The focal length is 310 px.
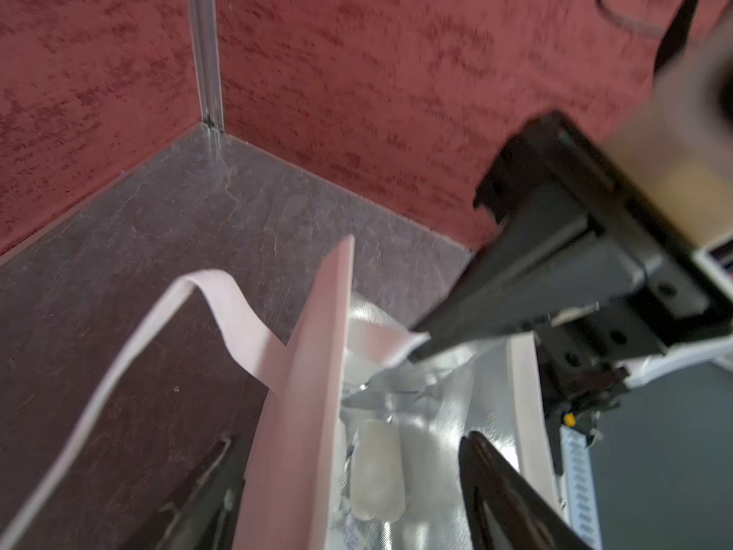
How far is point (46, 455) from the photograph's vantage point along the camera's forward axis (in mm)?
295

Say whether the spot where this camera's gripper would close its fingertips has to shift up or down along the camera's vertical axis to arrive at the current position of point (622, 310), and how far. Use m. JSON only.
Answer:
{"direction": "up", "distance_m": 0.036}

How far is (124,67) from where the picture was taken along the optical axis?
46.6cm

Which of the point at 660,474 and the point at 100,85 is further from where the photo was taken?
the point at 660,474

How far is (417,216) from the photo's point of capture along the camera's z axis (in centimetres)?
72.9

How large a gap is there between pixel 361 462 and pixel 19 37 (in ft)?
1.970

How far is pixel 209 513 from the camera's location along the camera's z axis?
0.074 metres

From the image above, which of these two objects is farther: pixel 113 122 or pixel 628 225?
pixel 113 122

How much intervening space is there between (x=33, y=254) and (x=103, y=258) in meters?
0.080

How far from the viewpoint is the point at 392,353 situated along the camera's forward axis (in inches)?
4.70

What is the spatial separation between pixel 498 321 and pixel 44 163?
0.603 metres

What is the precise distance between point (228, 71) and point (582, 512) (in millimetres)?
920

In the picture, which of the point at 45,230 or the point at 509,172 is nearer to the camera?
the point at 509,172

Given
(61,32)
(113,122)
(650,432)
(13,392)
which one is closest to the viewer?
(13,392)

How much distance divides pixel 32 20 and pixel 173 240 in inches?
10.89

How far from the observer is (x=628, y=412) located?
1.789 feet

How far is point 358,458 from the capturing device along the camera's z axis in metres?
0.351

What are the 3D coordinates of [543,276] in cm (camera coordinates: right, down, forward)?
(6.3, 0.1, 11.4)

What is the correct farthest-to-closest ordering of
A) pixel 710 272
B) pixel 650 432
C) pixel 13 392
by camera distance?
pixel 650 432, pixel 13 392, pixel 710 272

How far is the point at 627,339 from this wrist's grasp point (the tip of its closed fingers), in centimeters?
12.1

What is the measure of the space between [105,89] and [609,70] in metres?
0.750

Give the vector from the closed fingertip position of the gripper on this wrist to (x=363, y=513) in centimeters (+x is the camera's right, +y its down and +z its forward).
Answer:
(0.1, 18.4, 22.9)

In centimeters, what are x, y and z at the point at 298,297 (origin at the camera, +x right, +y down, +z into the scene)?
(-10.8, 3.3, 48.2)

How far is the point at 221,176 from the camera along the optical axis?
57.6cm

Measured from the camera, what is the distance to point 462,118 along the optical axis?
1.835 feet

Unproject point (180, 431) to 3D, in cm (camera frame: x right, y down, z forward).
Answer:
(-21.2, 16.6, 34.1)

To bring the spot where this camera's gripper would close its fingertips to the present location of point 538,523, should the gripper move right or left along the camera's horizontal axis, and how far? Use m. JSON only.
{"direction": "right", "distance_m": 0.038}
